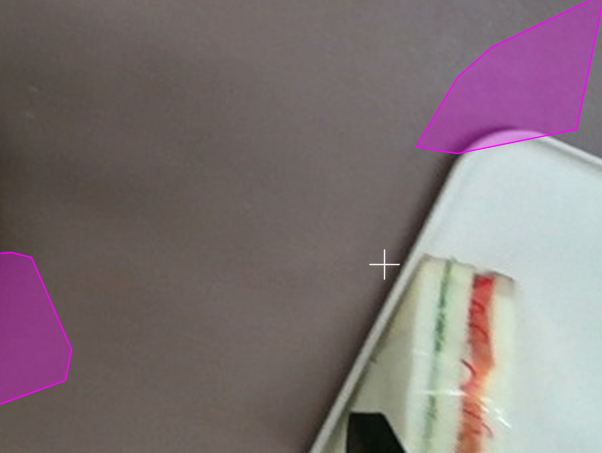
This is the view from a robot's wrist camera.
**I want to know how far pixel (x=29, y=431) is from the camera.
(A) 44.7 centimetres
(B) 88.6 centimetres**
A

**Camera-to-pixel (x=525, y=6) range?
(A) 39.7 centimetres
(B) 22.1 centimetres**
A

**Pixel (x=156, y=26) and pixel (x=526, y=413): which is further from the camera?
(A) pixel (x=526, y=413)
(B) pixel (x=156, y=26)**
A

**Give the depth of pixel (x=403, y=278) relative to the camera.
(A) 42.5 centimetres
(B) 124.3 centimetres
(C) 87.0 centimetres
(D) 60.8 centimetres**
A

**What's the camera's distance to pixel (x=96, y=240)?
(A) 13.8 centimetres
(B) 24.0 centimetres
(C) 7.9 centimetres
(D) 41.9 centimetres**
D

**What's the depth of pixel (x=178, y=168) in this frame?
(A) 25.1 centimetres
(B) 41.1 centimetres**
B

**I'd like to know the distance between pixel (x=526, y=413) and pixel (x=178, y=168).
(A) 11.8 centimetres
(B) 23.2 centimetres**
B

